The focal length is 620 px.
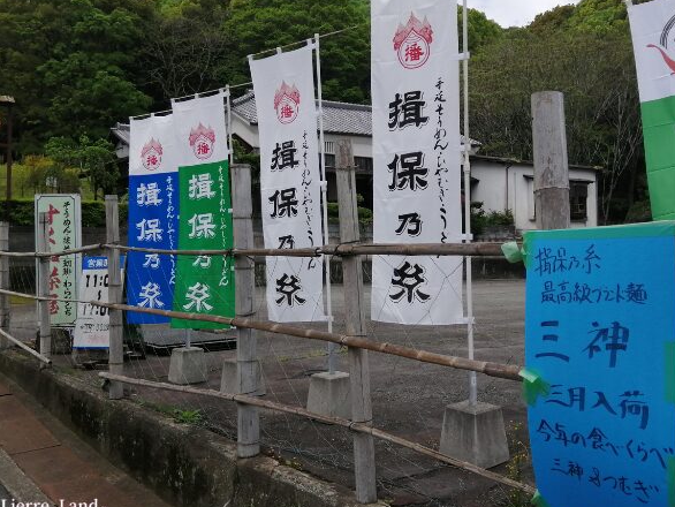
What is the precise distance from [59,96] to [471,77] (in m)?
18.4

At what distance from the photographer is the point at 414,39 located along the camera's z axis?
4207mm

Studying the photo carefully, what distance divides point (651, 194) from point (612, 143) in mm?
26000

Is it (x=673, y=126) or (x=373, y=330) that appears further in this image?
(x=373, y=330)

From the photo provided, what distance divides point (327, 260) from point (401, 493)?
2.80 metres

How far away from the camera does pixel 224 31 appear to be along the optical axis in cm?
3202

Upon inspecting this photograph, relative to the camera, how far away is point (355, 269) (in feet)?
9.81

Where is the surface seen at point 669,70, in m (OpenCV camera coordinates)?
(2.21, -1.22, 4.06)

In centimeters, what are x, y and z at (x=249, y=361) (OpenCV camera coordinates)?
(-52, 64, 369)

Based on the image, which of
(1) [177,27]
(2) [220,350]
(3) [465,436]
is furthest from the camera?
(1) [177,27]

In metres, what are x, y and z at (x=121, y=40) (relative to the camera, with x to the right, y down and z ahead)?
(-10.07, -9.92, 28.91)

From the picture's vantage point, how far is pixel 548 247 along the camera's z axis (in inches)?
78.4

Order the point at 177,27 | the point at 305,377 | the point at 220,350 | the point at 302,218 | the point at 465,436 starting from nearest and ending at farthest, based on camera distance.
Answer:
the point at 465,436, the point at 302,218, the point at 305,377, the point at 220,350, the point at 177,27

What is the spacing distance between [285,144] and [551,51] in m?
24.4

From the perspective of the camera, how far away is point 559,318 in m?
1.92

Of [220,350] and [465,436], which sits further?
[220,350]

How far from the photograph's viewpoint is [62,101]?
26.5 metres

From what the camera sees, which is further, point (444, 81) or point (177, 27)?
point (177, 27)

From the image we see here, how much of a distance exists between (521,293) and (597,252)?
1595cm

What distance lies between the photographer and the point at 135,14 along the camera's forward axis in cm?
3012

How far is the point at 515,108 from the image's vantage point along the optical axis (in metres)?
28.0

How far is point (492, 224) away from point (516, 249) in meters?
23.8

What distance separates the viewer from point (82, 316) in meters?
6.90
